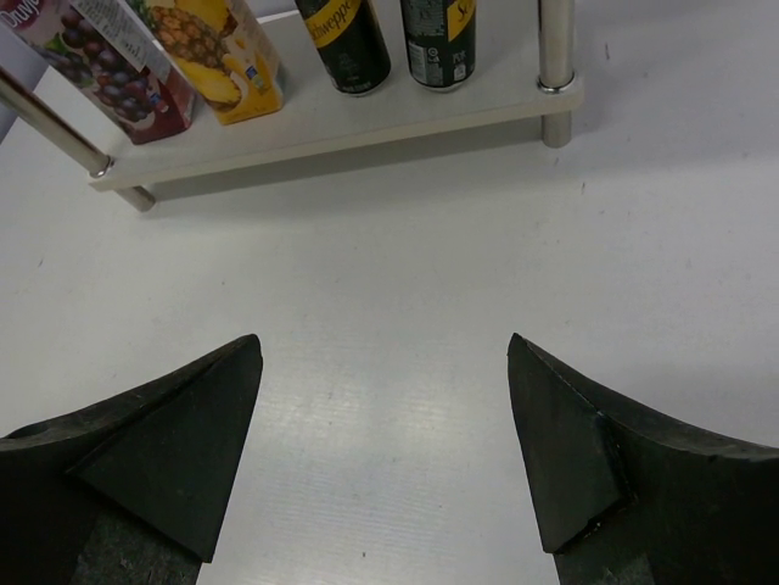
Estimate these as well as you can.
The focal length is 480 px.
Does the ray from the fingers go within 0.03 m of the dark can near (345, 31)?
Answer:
Nope
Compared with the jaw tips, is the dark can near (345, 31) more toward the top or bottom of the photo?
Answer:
Top
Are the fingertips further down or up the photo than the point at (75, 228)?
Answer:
Down
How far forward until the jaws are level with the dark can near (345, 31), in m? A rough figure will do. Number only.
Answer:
0.31
